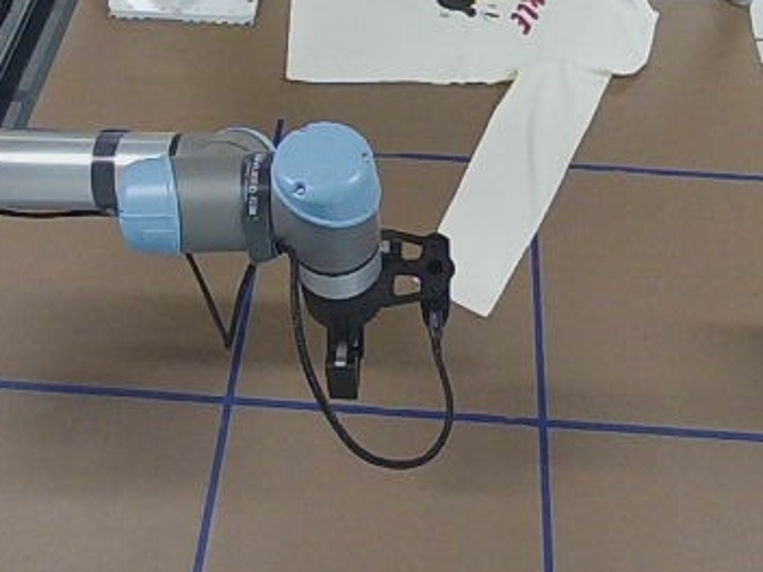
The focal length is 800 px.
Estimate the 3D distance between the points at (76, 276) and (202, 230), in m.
0.62
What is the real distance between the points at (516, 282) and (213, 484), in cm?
47.7
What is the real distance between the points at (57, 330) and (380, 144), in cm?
53.7
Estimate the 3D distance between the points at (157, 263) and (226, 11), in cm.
49.4
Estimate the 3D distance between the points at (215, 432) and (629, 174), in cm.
70.9
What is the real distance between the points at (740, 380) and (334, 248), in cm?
69.5
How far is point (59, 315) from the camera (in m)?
1.09
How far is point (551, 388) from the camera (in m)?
1.03
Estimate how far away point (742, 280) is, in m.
1.12
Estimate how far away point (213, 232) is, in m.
0.59
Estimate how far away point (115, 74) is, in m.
1.34
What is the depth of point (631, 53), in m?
1.36
